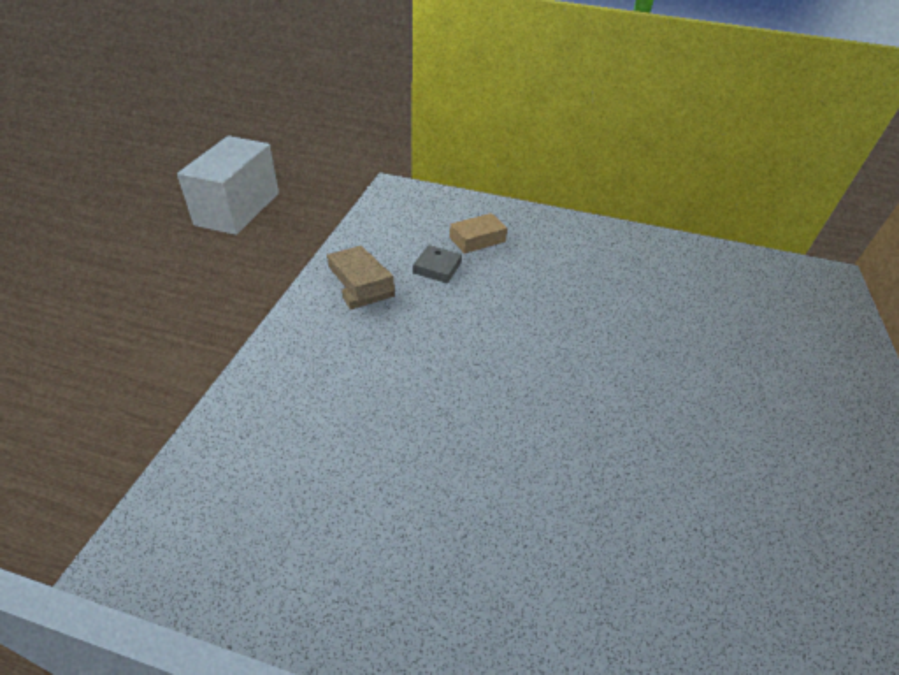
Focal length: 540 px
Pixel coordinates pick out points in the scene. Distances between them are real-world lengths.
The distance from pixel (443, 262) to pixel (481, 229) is 4.3 in.
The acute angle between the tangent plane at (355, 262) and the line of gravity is 78 deg.
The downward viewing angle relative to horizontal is 45 deg.
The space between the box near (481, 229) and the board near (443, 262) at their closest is 1.0 in.
